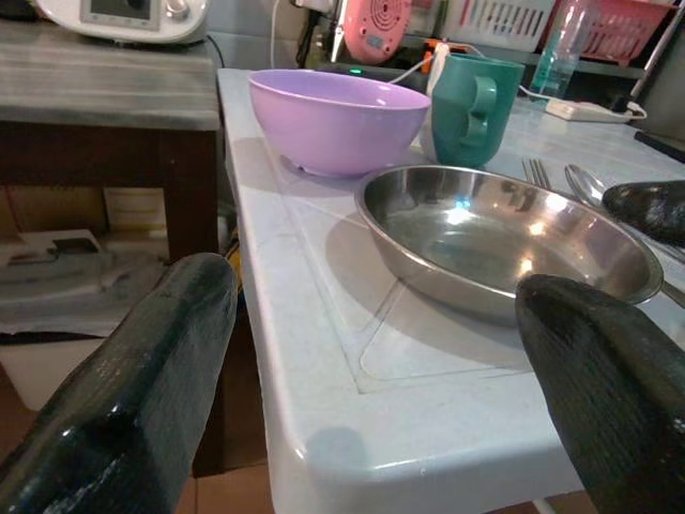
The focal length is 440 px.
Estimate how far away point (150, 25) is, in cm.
72.2
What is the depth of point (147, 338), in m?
0.07
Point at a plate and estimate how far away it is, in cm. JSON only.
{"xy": [503, 241], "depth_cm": 27.3}
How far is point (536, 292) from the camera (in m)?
0.09
